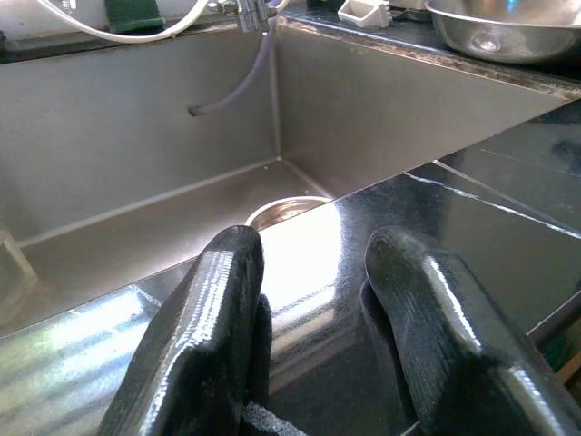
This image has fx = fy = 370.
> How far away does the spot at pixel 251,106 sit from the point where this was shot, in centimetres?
57
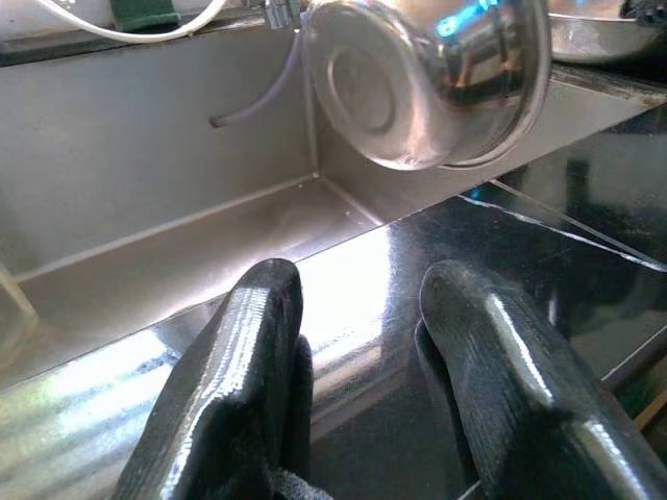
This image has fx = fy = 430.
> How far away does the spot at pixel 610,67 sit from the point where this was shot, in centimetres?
27
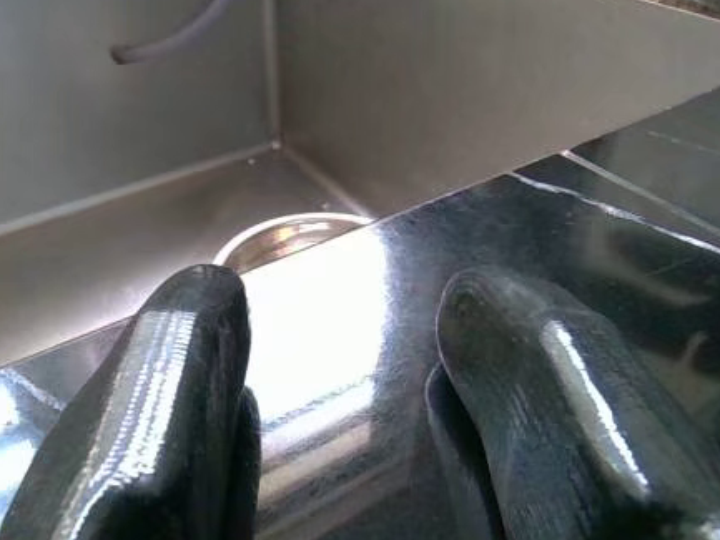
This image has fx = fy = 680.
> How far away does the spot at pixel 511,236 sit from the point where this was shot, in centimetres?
14
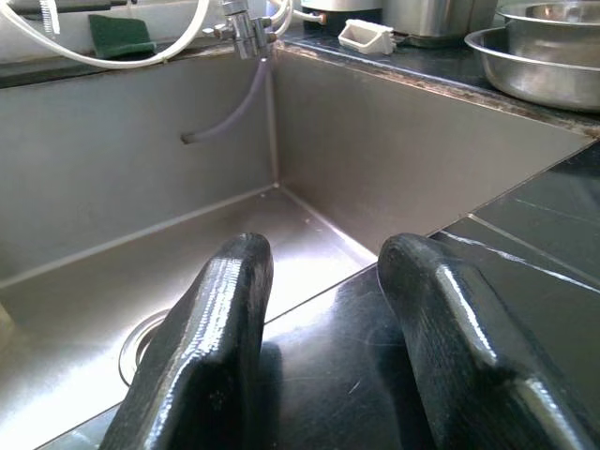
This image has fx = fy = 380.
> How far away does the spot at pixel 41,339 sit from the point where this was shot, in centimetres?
41
